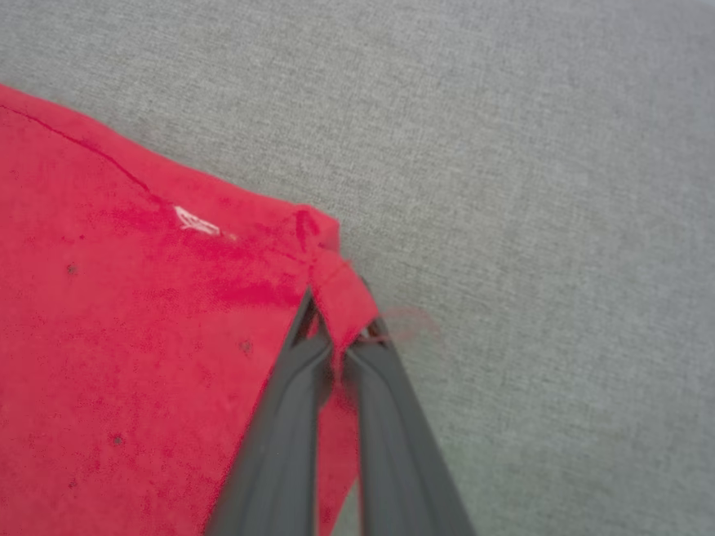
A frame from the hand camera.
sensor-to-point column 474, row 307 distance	5.9 inches
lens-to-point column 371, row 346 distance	3.1 inches
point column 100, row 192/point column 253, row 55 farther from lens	point column 253, row 55
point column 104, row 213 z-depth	5.6 inches
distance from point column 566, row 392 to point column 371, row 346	4.0 inches
